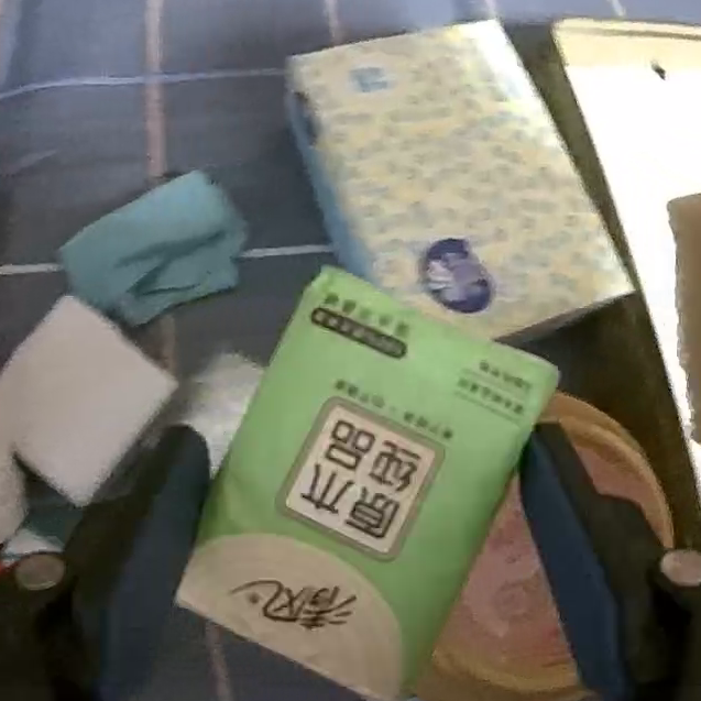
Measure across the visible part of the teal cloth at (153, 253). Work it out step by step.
Actual size ≈ 4.6 cm
Edges: (127, 203), (182, 306)
Apparent size = √((182 − 127)² + (306 − 203)²) = 117 px
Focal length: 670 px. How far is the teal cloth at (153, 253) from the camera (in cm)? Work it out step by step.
Distance from the camera = focal length × actual size / apparent size = 670 × 4.6 / 117 = 26.3 cm
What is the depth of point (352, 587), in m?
0.100
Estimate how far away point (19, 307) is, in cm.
24.4
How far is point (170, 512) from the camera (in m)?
0.097
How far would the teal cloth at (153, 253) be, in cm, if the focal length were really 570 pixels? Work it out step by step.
Distance from the camera = focal length × actual size / apparent size = 570 × 4.6 / 117 = 22.4 cm
